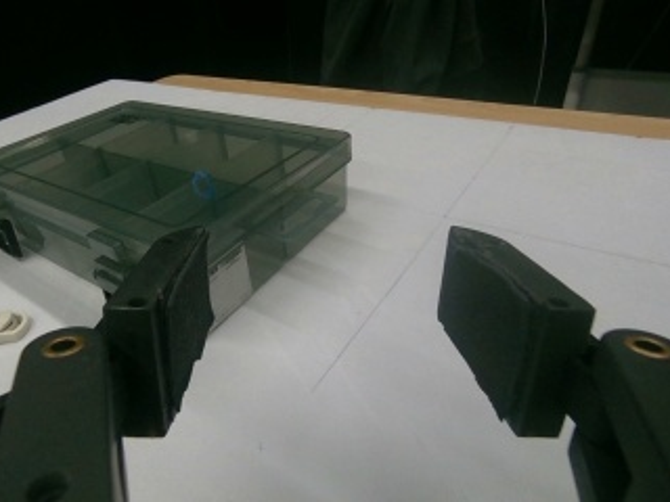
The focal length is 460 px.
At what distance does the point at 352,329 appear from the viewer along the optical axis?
195 millimetres

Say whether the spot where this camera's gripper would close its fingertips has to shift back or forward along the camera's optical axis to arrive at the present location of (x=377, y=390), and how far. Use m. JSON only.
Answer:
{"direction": "forward", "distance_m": 0.057}

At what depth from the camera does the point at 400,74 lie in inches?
40.03

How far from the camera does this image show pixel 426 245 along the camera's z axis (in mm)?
241

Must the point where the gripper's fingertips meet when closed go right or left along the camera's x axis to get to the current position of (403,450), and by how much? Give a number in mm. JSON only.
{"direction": "right", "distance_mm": 24}

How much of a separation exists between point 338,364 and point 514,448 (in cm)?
6.5

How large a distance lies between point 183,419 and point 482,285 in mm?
124

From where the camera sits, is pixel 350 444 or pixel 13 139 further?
pixel 13 139

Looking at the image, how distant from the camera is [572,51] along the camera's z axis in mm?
1422

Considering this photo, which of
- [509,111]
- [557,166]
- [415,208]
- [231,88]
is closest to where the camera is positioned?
[415,208]

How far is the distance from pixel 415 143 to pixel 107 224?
235 millimetres

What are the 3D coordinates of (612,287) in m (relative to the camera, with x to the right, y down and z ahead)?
(0.119, 0.016, 0.208)

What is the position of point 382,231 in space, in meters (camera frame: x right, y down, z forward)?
(0.025, -0.011, 0.254)

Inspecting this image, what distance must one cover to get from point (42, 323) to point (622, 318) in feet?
0.837

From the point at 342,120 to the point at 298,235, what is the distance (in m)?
0.195

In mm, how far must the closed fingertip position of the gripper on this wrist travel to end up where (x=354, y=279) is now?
110

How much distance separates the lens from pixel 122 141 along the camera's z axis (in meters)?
0.286

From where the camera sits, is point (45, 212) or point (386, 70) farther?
point (386, 70)

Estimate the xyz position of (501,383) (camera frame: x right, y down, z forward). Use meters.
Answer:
(0.029, 0.023, 0.082)

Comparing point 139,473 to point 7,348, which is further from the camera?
point 7,348

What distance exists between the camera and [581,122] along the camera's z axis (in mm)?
385

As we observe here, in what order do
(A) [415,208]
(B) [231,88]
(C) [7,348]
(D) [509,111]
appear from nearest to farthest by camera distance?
(C) [7,348] < (A) [415,208] < (D) [509,111] < (B) [231,88]

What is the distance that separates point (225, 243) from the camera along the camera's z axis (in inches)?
7.19

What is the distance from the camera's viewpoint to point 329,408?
0.537ft

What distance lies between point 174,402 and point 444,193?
237 mm

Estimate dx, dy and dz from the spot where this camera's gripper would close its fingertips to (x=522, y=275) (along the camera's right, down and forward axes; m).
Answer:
(0.034, -0.002, -0.032)

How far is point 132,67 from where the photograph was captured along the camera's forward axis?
3.220ft
